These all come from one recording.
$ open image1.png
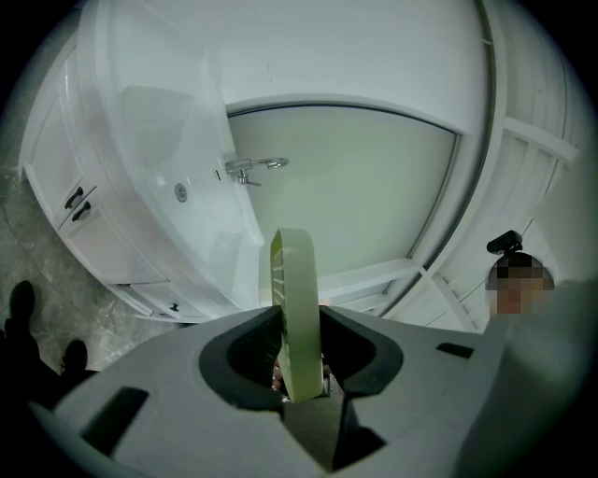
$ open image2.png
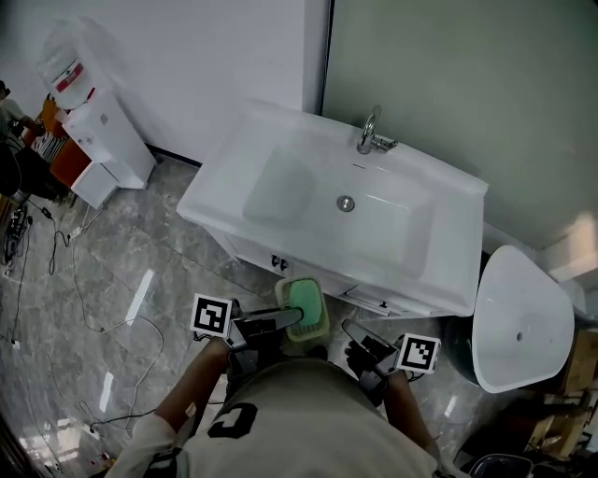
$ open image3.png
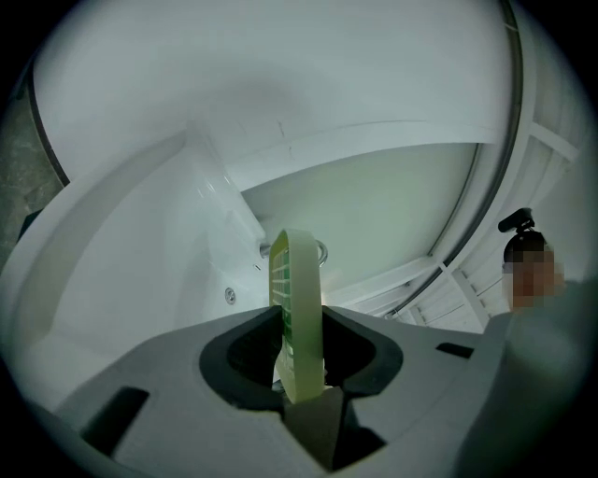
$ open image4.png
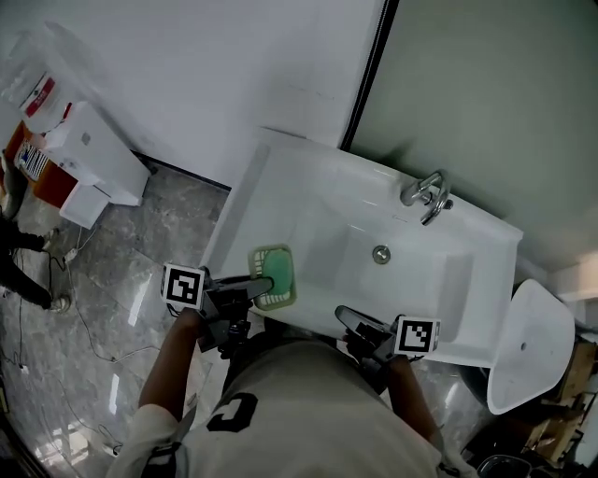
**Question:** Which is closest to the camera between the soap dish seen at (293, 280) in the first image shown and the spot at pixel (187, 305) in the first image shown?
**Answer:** The soap dish seen at (293, 280) in the first image shown

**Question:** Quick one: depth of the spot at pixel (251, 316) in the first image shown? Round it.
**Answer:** 8 cm

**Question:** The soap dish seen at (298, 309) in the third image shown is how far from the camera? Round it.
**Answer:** 9 cm

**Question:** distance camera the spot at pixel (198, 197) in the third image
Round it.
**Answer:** 30 cm

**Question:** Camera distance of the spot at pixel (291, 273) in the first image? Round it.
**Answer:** 9 cm

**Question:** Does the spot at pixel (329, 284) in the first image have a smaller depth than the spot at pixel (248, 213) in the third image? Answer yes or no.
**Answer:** No

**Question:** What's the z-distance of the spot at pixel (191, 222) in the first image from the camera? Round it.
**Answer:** 47 cm

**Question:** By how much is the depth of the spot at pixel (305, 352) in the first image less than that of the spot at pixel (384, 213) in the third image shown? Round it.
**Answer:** 77 cm

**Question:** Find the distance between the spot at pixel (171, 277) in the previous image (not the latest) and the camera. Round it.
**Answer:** 23 cm

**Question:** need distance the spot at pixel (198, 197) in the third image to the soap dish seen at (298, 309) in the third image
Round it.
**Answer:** 36 cm

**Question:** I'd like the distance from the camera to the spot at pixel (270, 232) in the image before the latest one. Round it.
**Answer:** 77 cm

